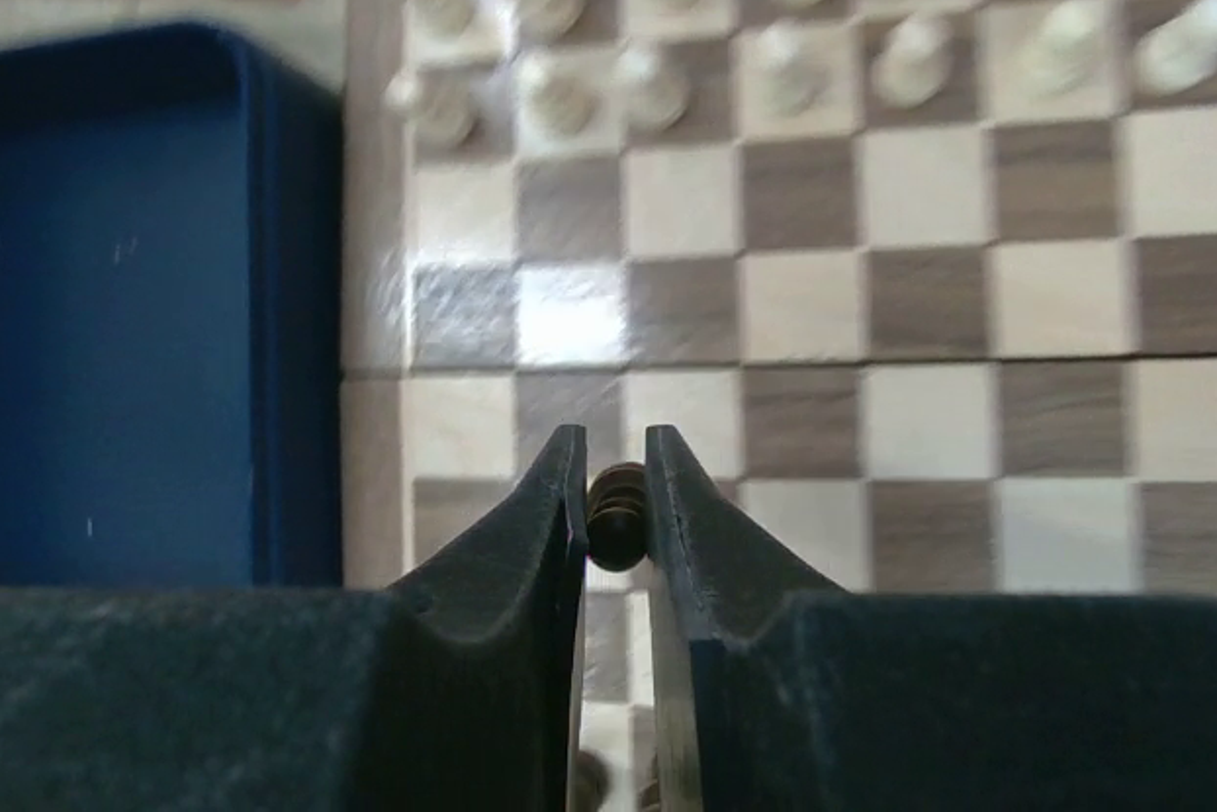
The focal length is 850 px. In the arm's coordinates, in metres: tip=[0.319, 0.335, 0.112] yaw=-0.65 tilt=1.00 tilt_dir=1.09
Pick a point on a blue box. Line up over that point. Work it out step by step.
Blue box: at (59, 200)
Going straight down, the gripper lands at: (690, 438)
Error right in the image ≈ -0.227 m
Error up in the image ≈ 0.082 m
Image right, in the arm's axes = (cos(yaw), sin(yaw)) = (cos(-0.65), sin(-0.65)) = (0.796, -0.605)
Image up, in the arm's axes = (-sin(yaw), cos(yaw)) = (0.605, 0.796)
Move = error right × image right + error up × image up = -0.227 × (0.796, -0.605) + 0.082 × (0.605, 0.796) = (-0.131, 0.203) m
New position = tip + move = (0.319, 0.335) + (-0.131, 0.203) = (0.188, 0.538) m
Length of the move = √((-0.131)² + 0.203²) = 0.242 m
Lined up before the move (within 0.02 m)? 0.242 ≥ 0.02, so no
